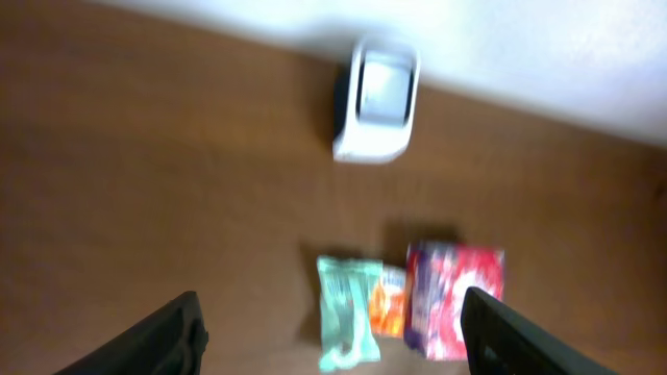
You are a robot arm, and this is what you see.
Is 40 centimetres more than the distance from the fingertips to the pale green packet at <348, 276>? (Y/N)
Y
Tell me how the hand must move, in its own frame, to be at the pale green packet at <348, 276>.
1.5 centimetres right, 18.5 centimetres down, 22.8 centimetres forward
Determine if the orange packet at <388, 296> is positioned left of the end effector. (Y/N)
N
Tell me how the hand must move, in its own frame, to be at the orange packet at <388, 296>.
6.1 centimetres right, 21.0 centimetres down, 22.3 centimetres forward
